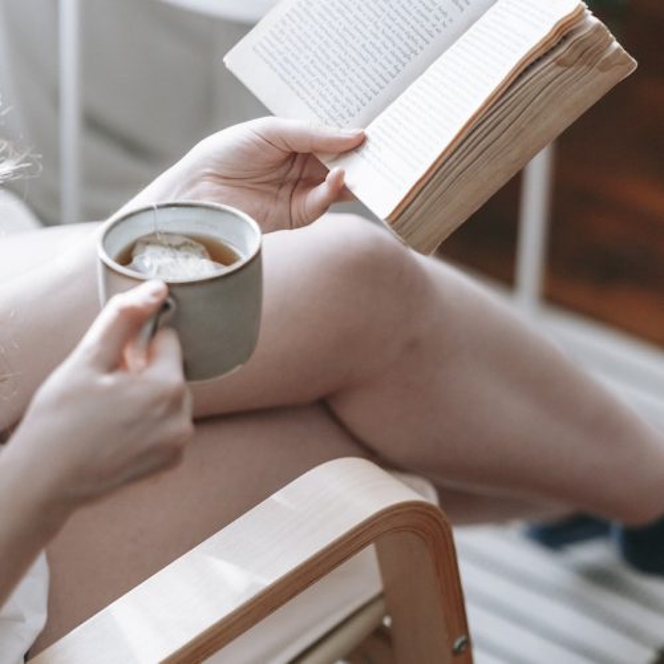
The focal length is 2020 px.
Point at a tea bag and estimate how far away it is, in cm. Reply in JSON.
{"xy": [171, 258], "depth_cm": 104.3}
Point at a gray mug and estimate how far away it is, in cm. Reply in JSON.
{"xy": [203, 299], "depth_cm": 100.6}
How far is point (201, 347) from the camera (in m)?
1.019
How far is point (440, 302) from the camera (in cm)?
134.3
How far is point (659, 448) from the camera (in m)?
1.464
